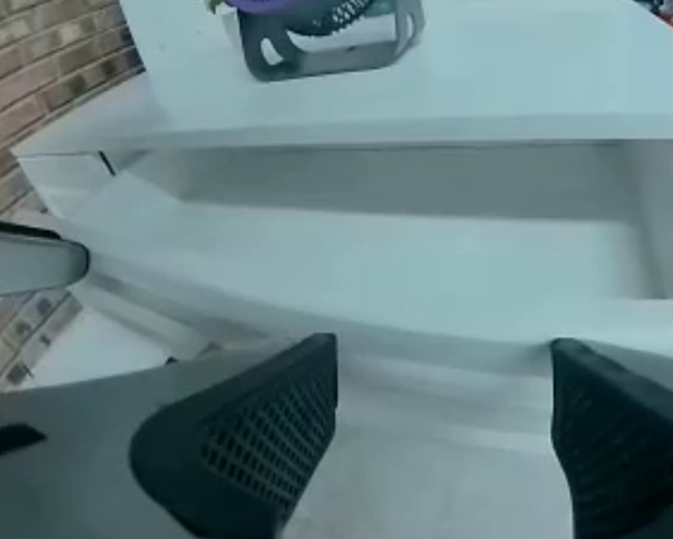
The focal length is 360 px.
How far away does the drawer at <461, 245> sit from the point where this was shot?

around 28.3 cm

What's the camera depth reading for pixel <350, 22>?

around 27.2 cm

please estimate depth for pixel <542, 106>

around 15.0 cm

What's the distance from my viewpoint to pixel <386, 207>?

around 34.8 cm

pixel <176, 207> or pixel <279, 367> nearer to camera

pixel <279, 367>

